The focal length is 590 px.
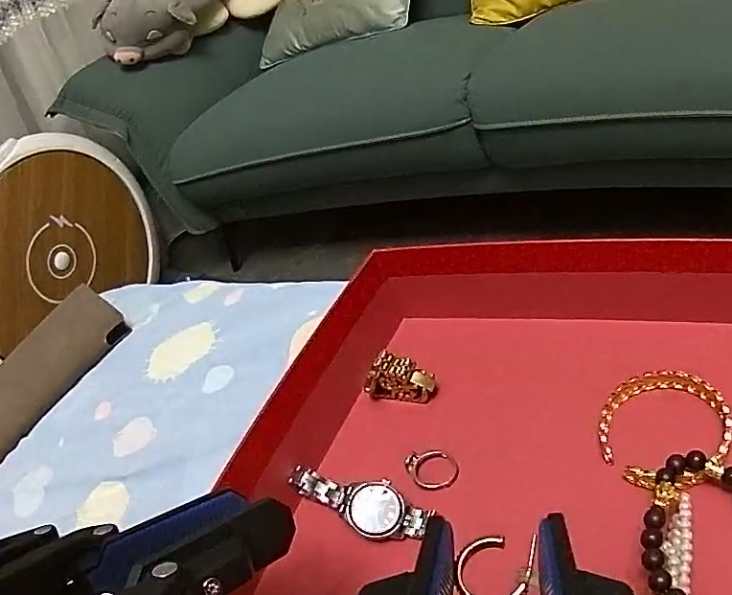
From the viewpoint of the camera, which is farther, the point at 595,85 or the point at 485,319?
the point at 595,85

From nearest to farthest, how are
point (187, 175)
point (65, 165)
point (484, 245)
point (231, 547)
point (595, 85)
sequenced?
point (231, 547) < point (484, 245) < point (595, 85) < point (65, 165) < point (187, 175)

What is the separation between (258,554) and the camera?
0.153m

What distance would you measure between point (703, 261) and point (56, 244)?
115.1cm

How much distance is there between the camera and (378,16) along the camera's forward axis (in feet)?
3.779

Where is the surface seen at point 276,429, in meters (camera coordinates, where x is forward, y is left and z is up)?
(0.256, 0.041, -0.057)

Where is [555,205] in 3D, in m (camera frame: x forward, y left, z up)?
(1.133, -0.372, 0.191)

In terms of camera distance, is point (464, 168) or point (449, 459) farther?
point (464, 168)

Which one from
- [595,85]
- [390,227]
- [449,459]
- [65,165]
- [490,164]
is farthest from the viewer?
[390,227]

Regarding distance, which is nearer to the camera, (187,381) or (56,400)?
(187,381)

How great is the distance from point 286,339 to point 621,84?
57.2 centimetres

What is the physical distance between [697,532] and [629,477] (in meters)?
0.036

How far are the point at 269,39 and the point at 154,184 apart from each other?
439 millimetres

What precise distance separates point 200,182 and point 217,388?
0.902 m

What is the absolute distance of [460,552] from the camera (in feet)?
0.686

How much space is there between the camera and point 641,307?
0.263 metres

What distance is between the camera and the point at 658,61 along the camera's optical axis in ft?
2.162

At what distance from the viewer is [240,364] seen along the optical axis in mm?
379

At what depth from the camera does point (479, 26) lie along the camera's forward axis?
0.998 m

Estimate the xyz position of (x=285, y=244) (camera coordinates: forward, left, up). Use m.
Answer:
(1.463, 0.201, 0.132)

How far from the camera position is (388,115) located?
0.900 meters

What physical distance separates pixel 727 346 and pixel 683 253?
4.9 centimetres

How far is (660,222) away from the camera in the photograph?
961 mm
